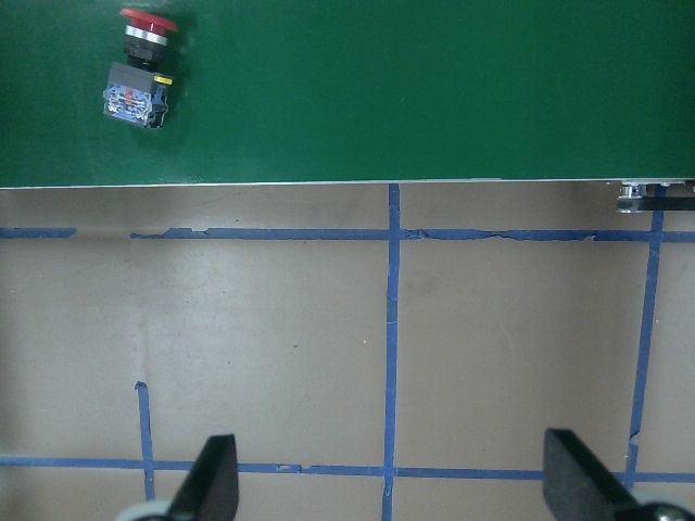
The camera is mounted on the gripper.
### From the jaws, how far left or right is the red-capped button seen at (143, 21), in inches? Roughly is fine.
6 inches to the left or so.

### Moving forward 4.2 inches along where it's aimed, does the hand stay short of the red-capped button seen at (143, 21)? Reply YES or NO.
YES.

